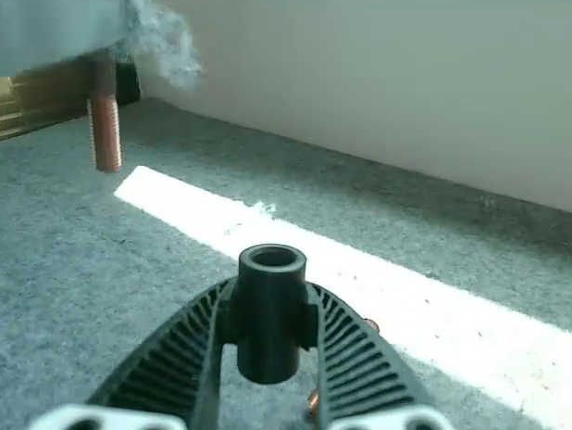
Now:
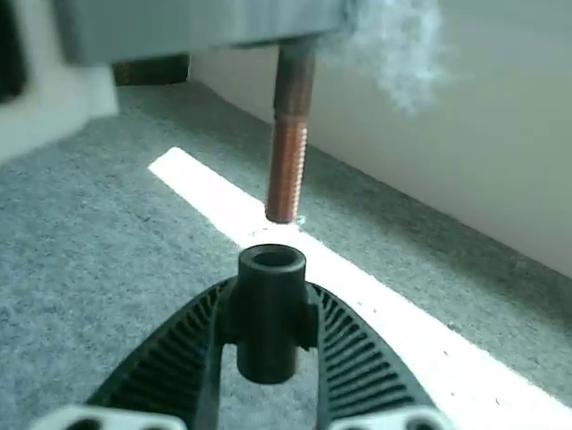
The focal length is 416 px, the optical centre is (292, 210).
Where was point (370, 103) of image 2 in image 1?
[317, 80]
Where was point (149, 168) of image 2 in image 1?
[116, 192]
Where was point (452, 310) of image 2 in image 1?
[429, 260]
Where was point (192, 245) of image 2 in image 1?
[171, 255]
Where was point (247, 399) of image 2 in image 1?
[244, 386]
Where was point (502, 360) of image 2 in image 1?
[481, 295]
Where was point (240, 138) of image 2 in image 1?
[201, 143]
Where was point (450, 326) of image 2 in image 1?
[428, 275]
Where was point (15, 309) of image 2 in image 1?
[10, 353]
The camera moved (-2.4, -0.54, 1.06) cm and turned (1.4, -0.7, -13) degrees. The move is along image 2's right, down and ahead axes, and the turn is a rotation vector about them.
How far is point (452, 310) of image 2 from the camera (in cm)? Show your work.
Match in image 1: (429, 260)
Lens distortion: small
Corrected for the turn = (429, 260) rotated by (-1.4, 0.7, 13) degrees = (419, 301)
Parallax in x = 419 − 452 = -33 px
Pixels from centre = 419 − 292 = 127 px
Depth = (focal length × move right − pixels from centre × move ahead) / parallax = (416 × (-2.4) − 127 × 1.06) / (-33) = (-998.4 − 134.62) / (-33) = -1133.02 / (-33) = 34.3 cm
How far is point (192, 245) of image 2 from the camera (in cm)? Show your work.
Match in image 1: (171, 255)
Lens distortion: small
Corrected for the turn = (171, 255) rotated by (-1.4, 0.7, 13) degrees = (168, 237)
Parallax in x = 168 − 192 = -24 px
Pixels from centre = 168 − 292 = -124 px
Depth = (focal length × move right − pixels from centre × move ahead) / parallax = (416 × (-2.4) − (-124) × 1.06) / (-24) = (-998.4 − (-131.44)) / (-24) = -866.96 / (-24) = 36.1 cm
